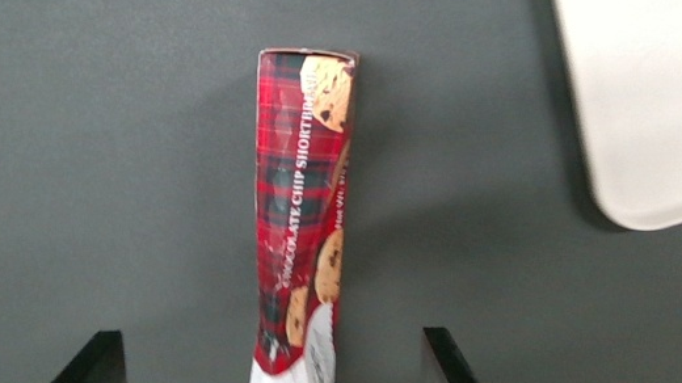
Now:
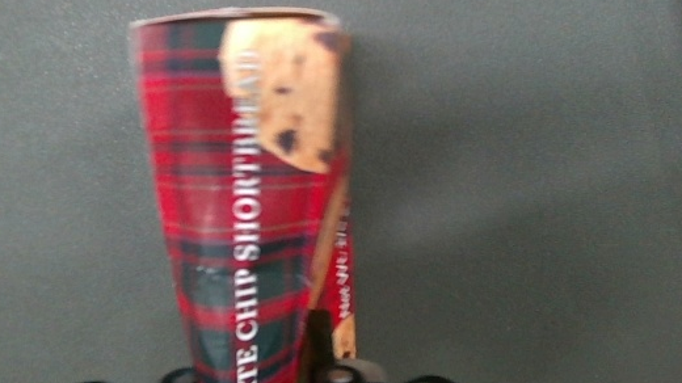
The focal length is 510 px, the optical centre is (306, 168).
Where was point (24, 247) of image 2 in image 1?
[121, 175]
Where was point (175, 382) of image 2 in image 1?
on the gripper
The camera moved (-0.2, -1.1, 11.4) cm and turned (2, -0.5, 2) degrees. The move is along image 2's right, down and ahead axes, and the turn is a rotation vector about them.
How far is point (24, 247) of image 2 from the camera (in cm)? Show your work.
In image 1: (121, 175)
Lens distortion: small
Without the rotation = (121, 175) rotated by (-2, 0.5, -2) degrees = (126, 199)
Parallax in x = 126 - 24 = 102 px
Pixels from centre = 126 - 306 = -180 px
Depth = (focal length · move right - pixels from centre · move ahead) / parallax = (510 · (-0.2) - (-180) · 11.4) / 102 = (-102 - (-2052)) / 102 = 1950 / 102 = 19.1 cm
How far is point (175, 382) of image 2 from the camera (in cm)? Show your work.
In image 1: it moves with the camera, so can't triangulate
Estimated depth ≈ 11.5 cm
